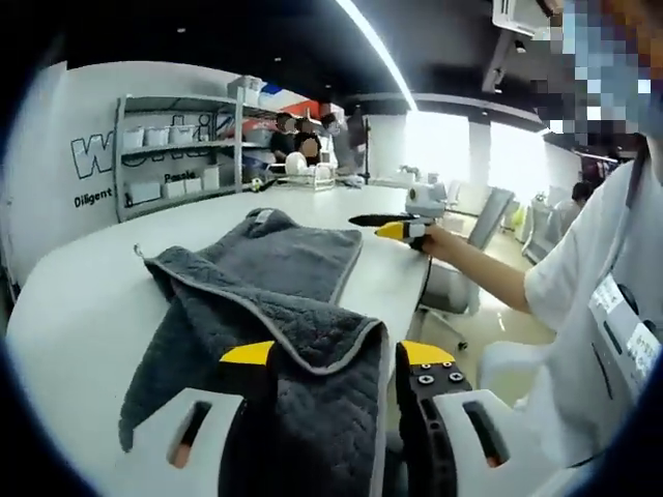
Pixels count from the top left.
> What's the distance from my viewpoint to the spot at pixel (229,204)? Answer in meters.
0.929 m from the camera.
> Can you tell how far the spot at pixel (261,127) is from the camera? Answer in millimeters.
I'd estimate 2707 mm.
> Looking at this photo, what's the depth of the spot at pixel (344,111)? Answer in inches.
Its depth is about 206.6 in.
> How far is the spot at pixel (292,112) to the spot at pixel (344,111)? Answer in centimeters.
198.0 cm
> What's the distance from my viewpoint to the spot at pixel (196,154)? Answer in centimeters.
Approximately 238.5 cm.
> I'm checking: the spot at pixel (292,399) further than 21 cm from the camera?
No.
